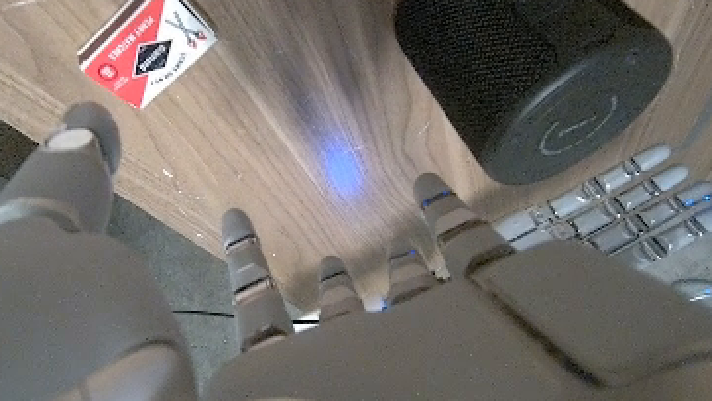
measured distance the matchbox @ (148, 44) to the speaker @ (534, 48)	15.8 centimeters
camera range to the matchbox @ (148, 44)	18.1 centimeters
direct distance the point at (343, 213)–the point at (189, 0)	22.9 centimeters
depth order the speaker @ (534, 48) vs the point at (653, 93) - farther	The point at (653, 93)
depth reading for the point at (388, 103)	30.3 centimeters
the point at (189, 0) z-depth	19.0 centimeters
